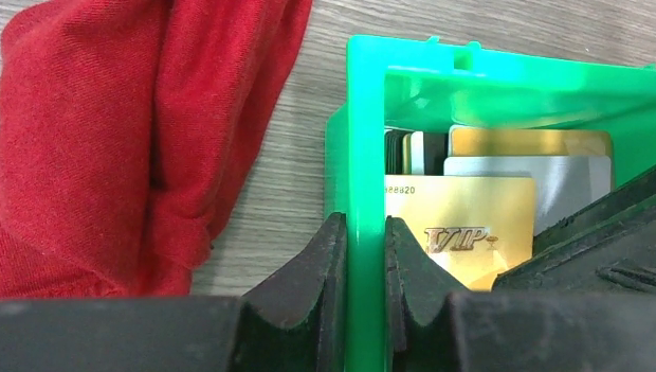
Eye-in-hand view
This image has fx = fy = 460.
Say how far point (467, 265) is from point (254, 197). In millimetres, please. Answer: 92 millimeters.
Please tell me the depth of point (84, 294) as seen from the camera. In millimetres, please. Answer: 159 millimeters.
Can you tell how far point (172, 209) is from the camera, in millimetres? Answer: 153 millimeters.
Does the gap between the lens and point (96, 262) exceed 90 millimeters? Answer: Yep.
